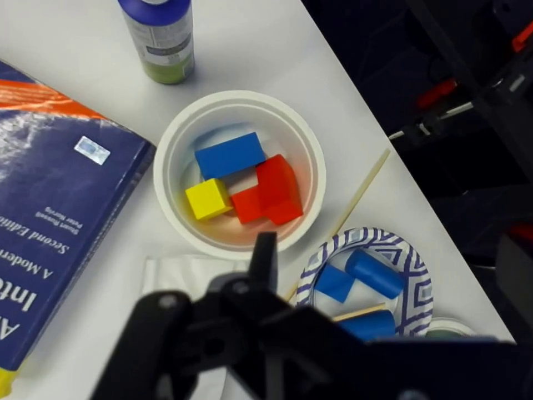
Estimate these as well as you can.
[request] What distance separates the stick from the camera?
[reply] It's 43.5 cm away.
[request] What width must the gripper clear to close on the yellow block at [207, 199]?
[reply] roughly 3.7 cm
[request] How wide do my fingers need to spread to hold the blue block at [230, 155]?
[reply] Just about 3.0 cm.
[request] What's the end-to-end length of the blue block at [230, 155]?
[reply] Approximately 6.2 cm.
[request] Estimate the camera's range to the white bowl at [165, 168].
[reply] Roughly 36.1 cm.
